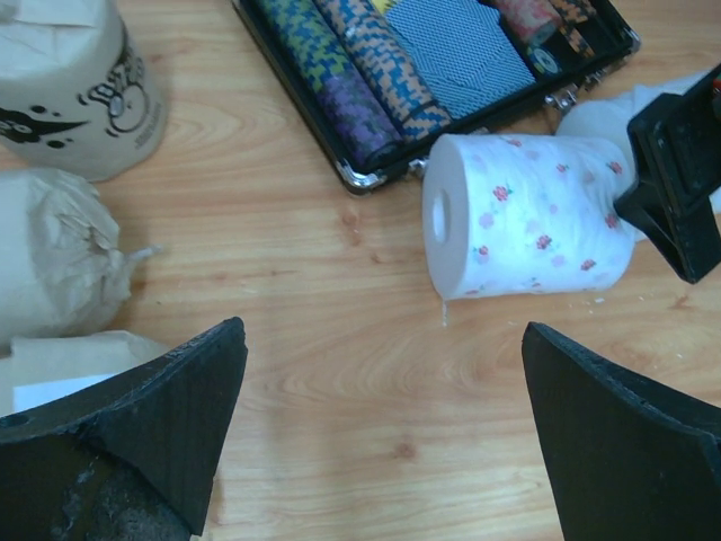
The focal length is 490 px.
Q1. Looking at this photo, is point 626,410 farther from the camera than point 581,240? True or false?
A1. false

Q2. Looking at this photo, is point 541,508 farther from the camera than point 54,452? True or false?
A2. true

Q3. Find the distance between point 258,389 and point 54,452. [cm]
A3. 28.5 centimetres

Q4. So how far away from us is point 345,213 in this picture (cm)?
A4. 38.2 centimetres

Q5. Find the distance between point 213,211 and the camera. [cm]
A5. 37.2 centimetres

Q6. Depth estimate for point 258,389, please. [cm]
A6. 34.1 centimetres

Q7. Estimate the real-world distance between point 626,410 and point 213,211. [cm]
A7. 33.6 centimetres

